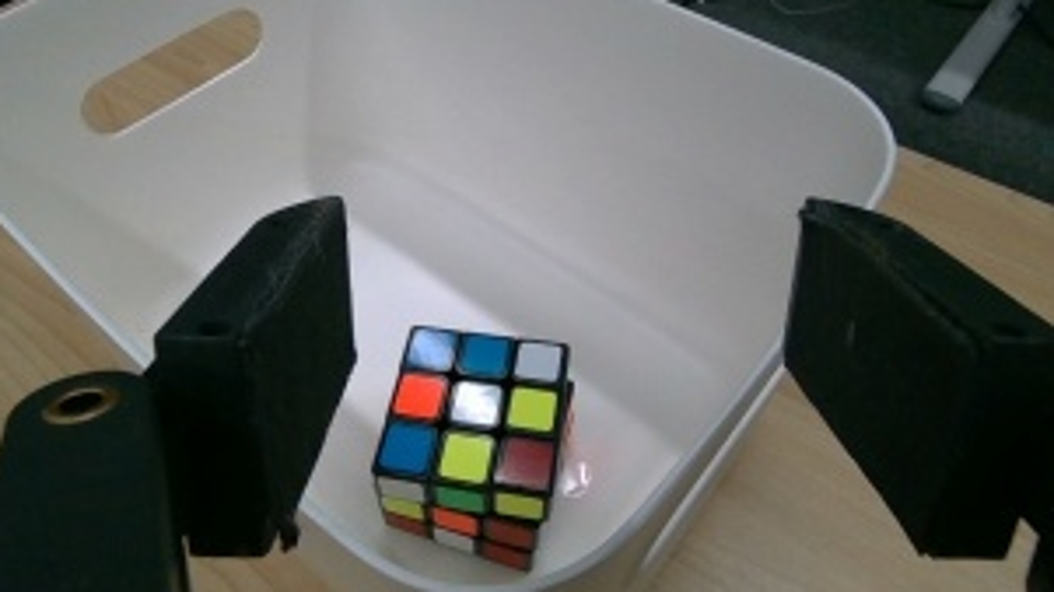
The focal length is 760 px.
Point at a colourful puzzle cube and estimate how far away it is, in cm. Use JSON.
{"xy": [467, 460], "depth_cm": 23.3}
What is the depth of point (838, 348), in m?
0.090
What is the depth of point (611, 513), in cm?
28.3
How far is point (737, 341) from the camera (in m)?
0.304
